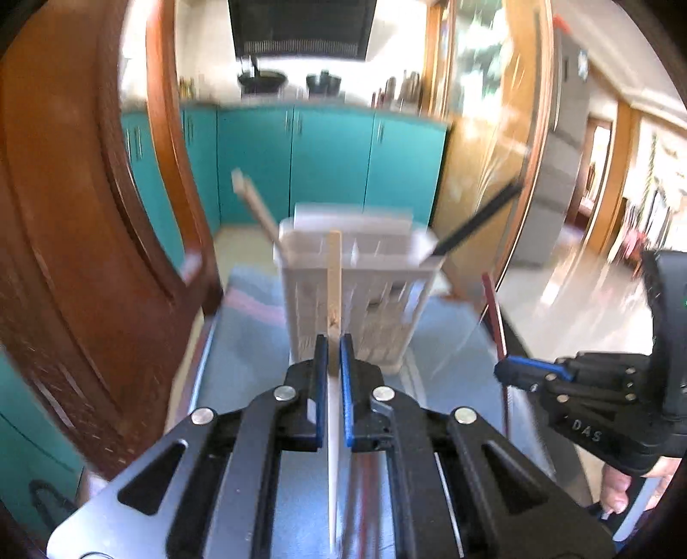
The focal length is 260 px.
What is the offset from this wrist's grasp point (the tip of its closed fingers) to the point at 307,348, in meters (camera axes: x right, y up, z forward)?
(-0.023, -0.031, 0.114)

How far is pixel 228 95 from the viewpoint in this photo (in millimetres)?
1442

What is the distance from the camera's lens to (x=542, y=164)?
62.2 centimetres

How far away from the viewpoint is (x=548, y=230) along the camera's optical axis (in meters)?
1.39

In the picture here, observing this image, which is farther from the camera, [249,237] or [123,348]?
[249,237]

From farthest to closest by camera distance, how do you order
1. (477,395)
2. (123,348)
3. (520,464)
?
(477,395), (123,348), (520,464)

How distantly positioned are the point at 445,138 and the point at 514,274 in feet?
3.32

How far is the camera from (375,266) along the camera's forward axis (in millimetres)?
199

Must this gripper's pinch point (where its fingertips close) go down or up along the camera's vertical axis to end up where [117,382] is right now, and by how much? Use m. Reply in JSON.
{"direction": "down", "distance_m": 0.038}

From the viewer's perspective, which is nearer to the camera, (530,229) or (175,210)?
(175,210)

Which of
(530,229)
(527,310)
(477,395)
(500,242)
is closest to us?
(477,395)

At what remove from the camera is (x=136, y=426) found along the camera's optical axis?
0.425ft

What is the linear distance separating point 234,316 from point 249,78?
4.855 ft

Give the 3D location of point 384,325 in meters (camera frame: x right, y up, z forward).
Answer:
(0.046, -0.042, 0.232)

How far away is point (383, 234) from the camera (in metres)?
0.26

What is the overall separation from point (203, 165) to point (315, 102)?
65.2 cm

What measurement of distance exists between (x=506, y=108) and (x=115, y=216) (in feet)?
4.12

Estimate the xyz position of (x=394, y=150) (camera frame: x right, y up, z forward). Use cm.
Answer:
(34.1, 69.8, 130.8)

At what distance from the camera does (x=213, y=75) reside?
1.34 metres

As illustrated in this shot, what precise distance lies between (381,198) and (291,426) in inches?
59.57

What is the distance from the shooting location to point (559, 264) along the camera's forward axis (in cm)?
155.8

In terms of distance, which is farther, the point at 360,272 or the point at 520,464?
the point at 360,272

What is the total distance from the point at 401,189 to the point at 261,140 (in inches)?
32.75

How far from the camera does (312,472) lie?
0.636ft

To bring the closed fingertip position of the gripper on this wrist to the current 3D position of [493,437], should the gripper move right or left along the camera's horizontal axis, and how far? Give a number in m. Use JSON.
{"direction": "right", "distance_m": 0.047}

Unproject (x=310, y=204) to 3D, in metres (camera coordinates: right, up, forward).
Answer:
(-0.128, 0.418, 1.472)

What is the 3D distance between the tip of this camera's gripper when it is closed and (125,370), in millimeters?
155
